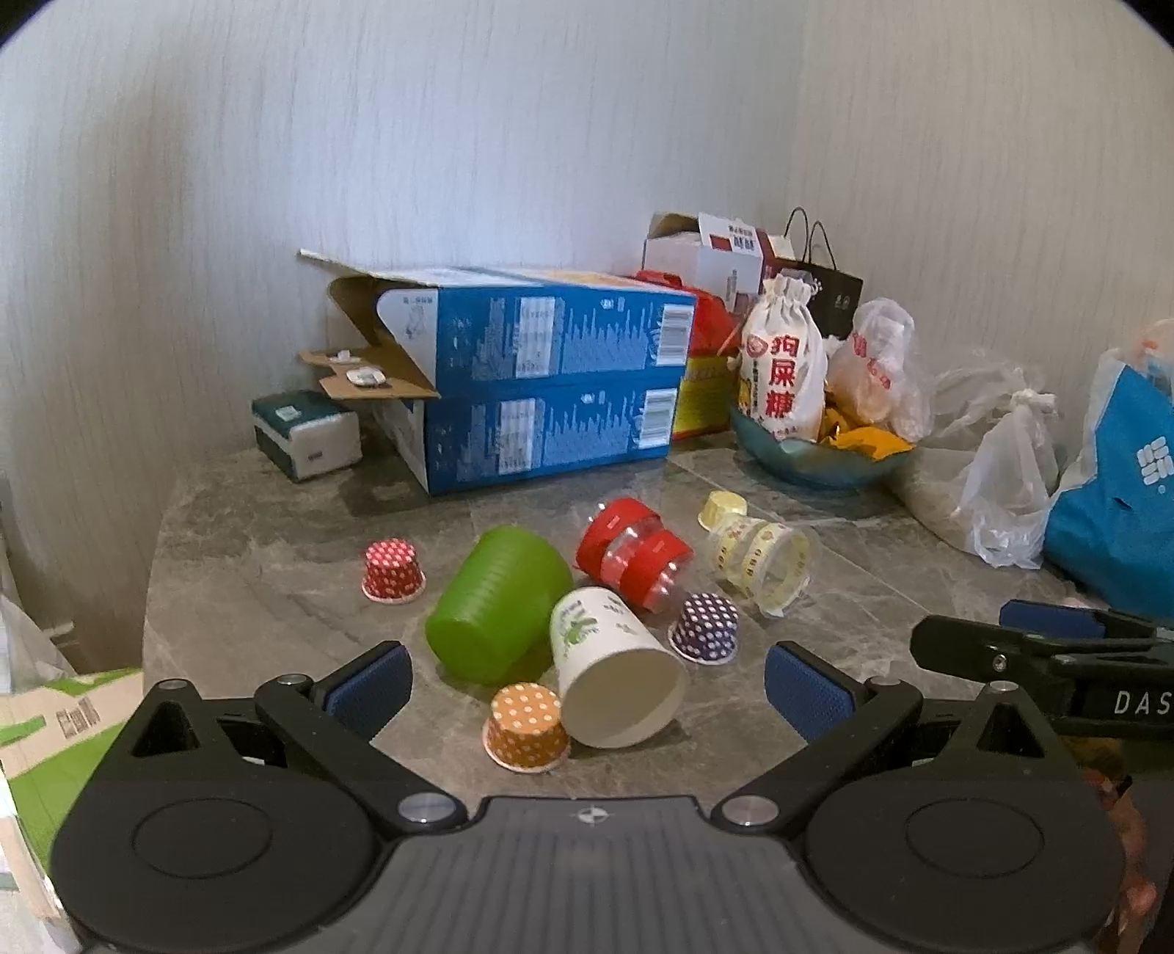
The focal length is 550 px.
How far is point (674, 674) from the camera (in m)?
0.28
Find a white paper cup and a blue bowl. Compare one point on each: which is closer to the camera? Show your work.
White paper cup: pixel (616, 676), depth ≈ 27.5 cm
Blue bowl: pixel (814, 456), depth ≈ 56.9 cm
Comparison: 27.5 < 56.9
Answer: white paper cup
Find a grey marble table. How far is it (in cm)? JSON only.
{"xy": [293, 573], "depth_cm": 40.3}
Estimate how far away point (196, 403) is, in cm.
54.8
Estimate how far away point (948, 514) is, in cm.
53.1
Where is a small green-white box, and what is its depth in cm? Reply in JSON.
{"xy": [308, 437], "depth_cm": 52.4}
